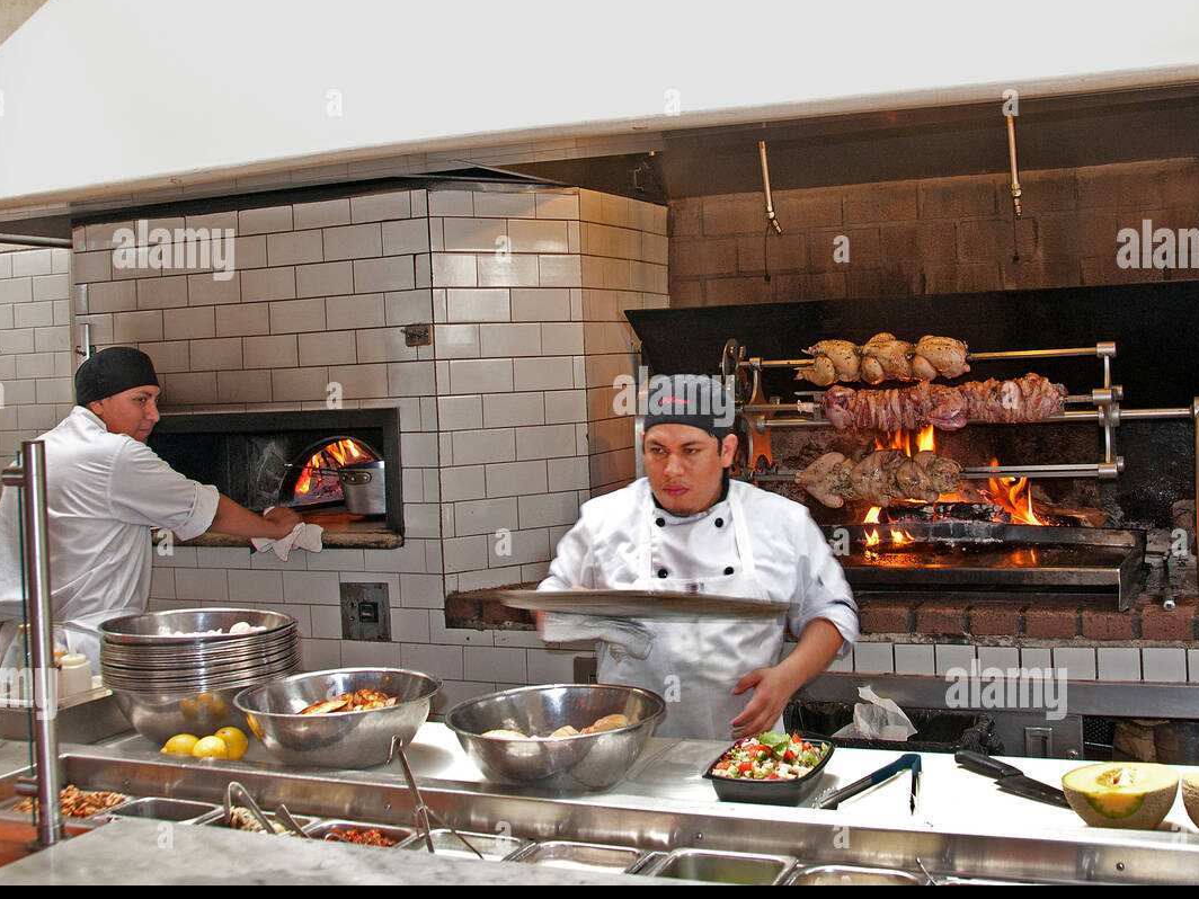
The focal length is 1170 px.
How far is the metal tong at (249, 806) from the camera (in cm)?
203.2
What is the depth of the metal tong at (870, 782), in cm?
216.5
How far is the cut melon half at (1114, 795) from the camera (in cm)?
192.0
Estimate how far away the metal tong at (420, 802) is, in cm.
197.4
